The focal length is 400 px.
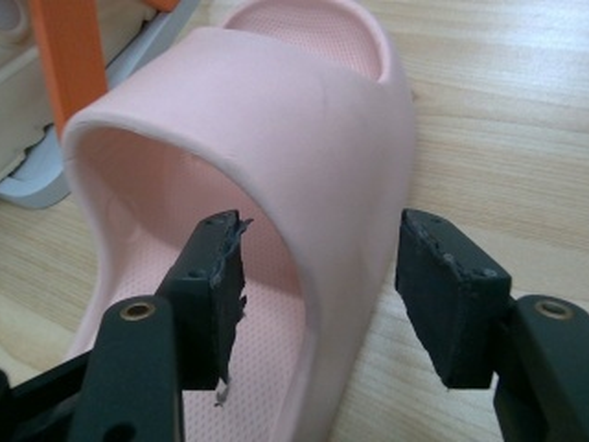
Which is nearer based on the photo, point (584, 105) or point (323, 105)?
point (323, 105)

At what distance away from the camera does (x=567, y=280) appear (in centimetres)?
14.2

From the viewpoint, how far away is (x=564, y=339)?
2.44 inches

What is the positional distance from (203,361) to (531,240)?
13.2 cm

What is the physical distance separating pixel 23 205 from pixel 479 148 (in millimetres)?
225

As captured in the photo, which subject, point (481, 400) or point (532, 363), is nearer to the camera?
point (532, 363)

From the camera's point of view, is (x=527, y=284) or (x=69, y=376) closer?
(x=69, y=376)

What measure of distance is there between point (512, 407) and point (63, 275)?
18.5cm

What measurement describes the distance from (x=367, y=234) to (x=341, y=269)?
0.042 ft

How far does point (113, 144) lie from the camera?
0.127 m

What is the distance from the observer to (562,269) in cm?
14.4

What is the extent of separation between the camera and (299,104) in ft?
0.374

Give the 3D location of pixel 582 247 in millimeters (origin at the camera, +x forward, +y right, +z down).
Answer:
(147, 105, 10)

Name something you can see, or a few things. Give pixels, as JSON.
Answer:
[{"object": "pink slipper", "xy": [267, 166]}]

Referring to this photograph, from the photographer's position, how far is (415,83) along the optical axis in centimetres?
19.6

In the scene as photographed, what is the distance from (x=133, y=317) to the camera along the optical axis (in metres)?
0.068

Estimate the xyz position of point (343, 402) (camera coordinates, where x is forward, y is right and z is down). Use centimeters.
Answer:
(13.6, 1.7, 6.2)

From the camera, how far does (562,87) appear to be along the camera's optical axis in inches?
7.05
